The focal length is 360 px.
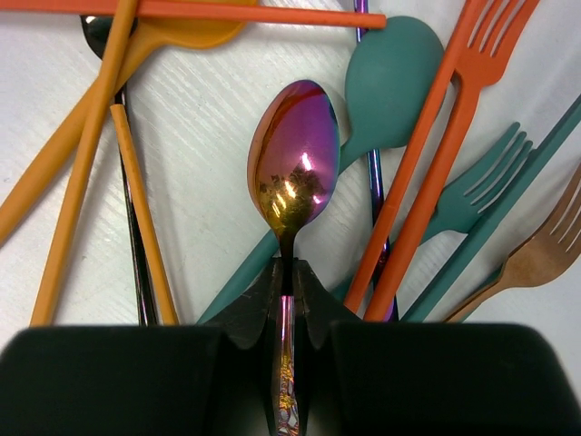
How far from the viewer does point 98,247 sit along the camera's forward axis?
0.479 feet

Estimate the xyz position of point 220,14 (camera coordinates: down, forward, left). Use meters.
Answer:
(-0.065, 0.114, 0.022)

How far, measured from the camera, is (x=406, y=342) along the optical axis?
0.033 m

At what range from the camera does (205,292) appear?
154 millimetres

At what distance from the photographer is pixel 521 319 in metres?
0.164

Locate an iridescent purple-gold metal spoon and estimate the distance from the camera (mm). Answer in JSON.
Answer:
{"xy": [292, 159], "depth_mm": 119}

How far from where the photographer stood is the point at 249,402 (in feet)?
0.208

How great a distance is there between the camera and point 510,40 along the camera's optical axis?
0.125 metres

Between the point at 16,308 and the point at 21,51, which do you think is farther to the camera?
the point at 16,308

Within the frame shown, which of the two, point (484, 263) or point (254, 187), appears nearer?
point (254, 187)

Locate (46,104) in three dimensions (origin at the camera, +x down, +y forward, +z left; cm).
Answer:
(-4.1, 12.9, 8.8)

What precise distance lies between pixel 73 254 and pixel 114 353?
13.5 cm

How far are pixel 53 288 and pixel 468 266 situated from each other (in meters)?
0.174

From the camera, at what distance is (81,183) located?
12.8 centimetres

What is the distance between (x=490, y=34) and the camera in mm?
125

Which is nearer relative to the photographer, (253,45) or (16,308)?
(253,45)

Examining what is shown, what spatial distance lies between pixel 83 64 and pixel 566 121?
18.0cm

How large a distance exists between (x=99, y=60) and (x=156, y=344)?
12.6 centimetres
